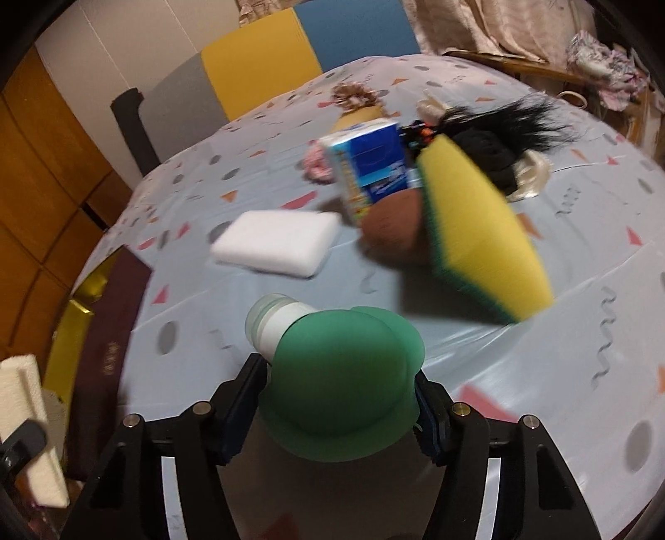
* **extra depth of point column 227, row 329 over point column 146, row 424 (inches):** 4.3
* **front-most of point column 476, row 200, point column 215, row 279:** point column 476, row 200
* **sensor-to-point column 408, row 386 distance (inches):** 3.6
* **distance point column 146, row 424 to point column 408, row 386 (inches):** 3.9
